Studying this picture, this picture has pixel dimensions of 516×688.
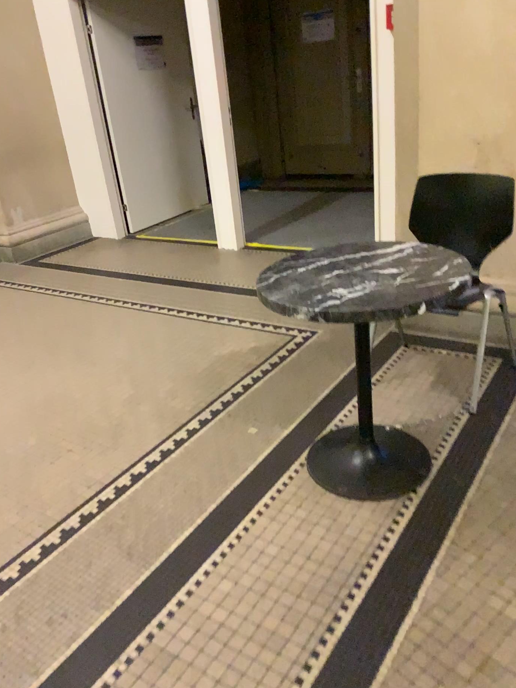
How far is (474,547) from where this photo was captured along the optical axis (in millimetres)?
1703

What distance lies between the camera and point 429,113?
8.78ft

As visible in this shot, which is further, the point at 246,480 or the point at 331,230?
the point at 331,230

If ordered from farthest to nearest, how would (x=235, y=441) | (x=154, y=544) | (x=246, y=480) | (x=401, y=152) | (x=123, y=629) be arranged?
(x=401, y=152) → (x=235, y=441) → (x=246, y=480) → (x=154, y=544) → (x=123, y=629)

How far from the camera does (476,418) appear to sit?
2.29 metres

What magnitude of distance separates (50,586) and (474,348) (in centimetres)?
207

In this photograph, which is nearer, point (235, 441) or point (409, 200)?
point (235, 441)

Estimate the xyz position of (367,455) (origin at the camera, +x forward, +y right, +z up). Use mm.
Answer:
(2112, 388, -394)

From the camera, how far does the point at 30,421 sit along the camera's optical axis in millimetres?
2621

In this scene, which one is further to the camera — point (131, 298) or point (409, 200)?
point (131, 298)

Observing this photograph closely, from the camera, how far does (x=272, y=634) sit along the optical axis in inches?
59.7

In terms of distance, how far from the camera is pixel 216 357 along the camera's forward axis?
9.82 ft

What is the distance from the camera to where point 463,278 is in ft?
5.44

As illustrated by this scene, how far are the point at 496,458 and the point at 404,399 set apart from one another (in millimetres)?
481

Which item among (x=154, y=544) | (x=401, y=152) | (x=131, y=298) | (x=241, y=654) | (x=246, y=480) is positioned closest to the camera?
(x=241, y=654)

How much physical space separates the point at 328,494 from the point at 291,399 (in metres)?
0.65

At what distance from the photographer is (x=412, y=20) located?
103 inches

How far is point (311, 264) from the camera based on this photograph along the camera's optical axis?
188 centimetres

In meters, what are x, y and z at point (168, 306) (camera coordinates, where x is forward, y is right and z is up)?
(3.71, -0.56, 0.23)

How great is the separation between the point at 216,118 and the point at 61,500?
10.9 feet

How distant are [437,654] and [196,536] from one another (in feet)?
2.54

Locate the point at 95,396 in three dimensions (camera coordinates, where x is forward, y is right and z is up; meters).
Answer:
(2.76, -0.76, -0.24)

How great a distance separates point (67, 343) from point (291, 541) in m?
2.06
